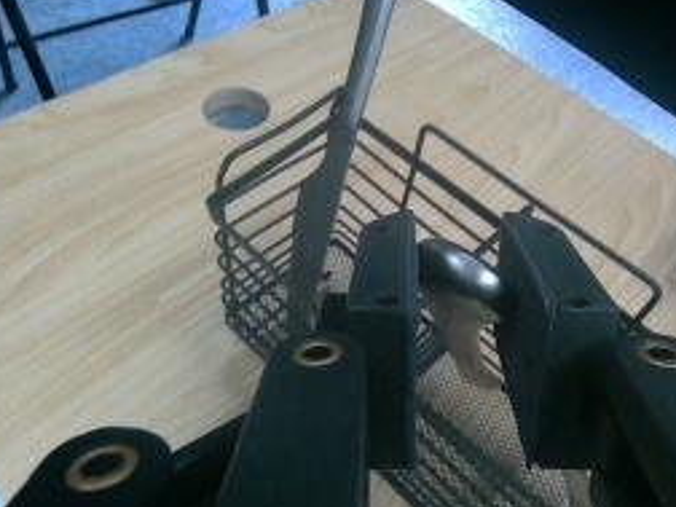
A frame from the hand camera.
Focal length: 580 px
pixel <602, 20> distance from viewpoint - 125.8 centimeters
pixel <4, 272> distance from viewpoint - 35.3 centimeters
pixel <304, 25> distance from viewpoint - 52.5 centimeters
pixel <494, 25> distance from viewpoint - 155.4 centimeters
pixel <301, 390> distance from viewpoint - 6.5 centimeters
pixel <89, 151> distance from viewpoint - 41.4 centimeters
